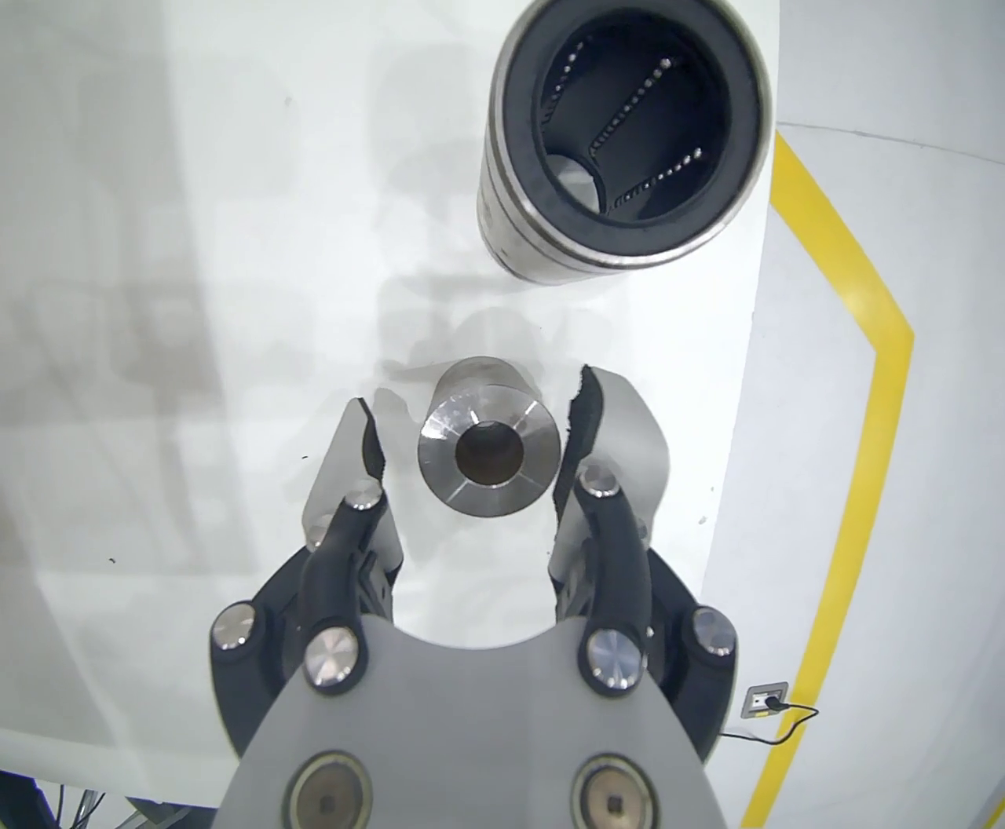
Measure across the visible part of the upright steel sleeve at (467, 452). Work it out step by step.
Real size ~ 3.6 cm
Endpoints: (427, 483), (538, 399)
Size in pixels = sqrt((538 - 427)**2 + (483 - 399)**2) = 139 px
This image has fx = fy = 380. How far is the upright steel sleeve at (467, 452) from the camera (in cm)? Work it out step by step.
Depth = focal length * real size / size in pixels = 380 * 3.6 / 139 = 9.8 cm
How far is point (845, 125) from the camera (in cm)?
64.7
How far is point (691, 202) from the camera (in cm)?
6.5
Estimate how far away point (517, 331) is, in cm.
13.7
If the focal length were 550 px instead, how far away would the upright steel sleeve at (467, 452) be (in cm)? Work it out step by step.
Depth = focal length * real size / size in pixels = 550 * 3.6 / 139 = 14.2 cm
